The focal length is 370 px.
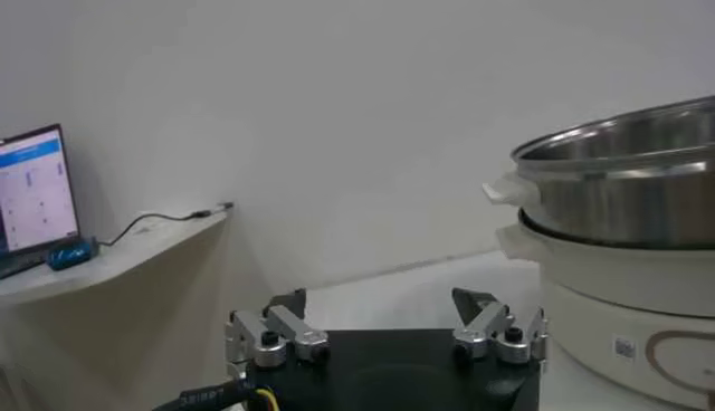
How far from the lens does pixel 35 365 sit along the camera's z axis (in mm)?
856

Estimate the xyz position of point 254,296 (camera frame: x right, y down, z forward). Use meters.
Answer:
(-0.223, 0.182, 0.792)

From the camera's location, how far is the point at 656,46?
631mm

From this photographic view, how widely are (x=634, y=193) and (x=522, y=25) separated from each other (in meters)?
0.50

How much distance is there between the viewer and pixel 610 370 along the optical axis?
32.4 centimetres

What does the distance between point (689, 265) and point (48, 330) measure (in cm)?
112.2

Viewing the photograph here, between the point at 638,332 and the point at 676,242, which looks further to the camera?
the point at 638,332

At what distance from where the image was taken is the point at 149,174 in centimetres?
74.7

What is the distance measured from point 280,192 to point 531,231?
50.0 centimetres

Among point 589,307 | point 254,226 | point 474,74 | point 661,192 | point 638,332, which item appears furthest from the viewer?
point 254,226

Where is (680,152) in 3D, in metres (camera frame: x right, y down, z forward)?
(0.216, -0.040, 0.244)

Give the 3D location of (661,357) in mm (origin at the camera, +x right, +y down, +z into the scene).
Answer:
(237, 114, 284)

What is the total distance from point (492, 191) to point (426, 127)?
34.4 cm

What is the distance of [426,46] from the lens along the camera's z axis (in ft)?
2.17

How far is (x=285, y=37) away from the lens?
0.68 m

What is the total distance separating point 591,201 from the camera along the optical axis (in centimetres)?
29.3

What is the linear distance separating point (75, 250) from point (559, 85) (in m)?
0.81

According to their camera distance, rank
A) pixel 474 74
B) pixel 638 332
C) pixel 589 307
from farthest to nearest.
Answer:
pixel 474 74 > pixel 589 307 > pixel 638 332

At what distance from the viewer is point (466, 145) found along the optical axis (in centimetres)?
69.4

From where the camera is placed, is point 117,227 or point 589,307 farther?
point 117,227

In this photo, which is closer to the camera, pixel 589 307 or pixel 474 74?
pixel 589 307

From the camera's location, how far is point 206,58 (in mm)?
691

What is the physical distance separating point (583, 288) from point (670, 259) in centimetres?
7.9
